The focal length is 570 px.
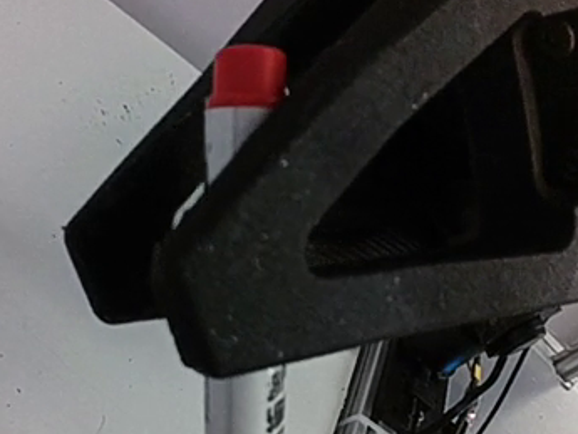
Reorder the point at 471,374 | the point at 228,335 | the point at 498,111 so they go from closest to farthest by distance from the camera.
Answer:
the point at 228,335 → the point at 498,111 → the point at 471,374

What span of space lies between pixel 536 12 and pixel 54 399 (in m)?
0.30

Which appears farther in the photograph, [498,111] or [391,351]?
[391,351]

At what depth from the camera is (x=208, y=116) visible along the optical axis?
0.212 ft

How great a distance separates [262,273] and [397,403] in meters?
0.42

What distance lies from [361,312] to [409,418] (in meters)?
0.41

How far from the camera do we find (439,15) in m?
0.07

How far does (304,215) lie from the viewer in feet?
0.19

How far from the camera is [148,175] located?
79 mm

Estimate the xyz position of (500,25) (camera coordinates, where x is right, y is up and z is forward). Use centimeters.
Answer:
(2.9, 2.6, 7.2)

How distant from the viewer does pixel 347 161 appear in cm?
6.2

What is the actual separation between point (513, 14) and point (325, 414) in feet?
1.26

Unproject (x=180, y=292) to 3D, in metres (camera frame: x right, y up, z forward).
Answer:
(-0.010, -0.007, 0.052)

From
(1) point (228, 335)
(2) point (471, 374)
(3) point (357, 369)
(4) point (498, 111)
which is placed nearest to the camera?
(1) point (228, 335)

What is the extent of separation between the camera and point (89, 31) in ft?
1.70

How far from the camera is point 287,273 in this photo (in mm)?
58

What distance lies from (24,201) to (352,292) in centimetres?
35.0

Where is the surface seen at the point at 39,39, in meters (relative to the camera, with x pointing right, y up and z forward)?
(-0.223, 0.164, 0.466)

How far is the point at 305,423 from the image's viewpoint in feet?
1.30

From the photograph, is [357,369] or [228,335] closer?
[228,335]

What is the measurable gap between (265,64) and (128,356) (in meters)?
0.31

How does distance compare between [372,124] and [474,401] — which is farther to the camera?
[474,401]

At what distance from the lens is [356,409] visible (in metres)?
0.43
